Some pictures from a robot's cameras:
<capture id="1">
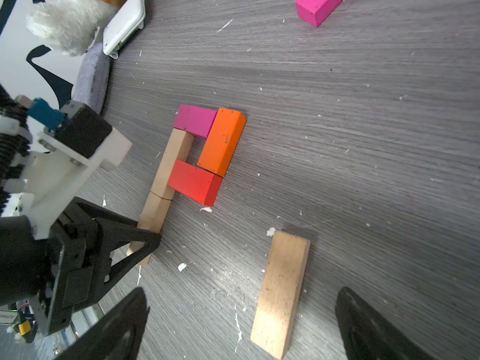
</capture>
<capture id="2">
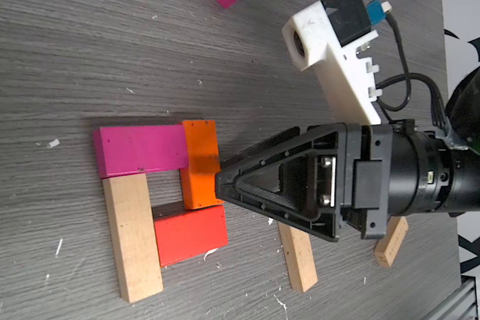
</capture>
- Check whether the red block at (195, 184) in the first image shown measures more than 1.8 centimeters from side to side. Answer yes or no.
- Yes.
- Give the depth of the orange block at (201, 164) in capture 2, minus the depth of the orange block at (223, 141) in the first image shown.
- 4.5 centimeters.
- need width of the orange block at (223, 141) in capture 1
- 3.2 centimeters.
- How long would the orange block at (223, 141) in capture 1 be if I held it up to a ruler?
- 6.0 centimeters.
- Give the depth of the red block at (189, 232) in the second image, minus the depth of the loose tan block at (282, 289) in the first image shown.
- 9.4 centimeters.
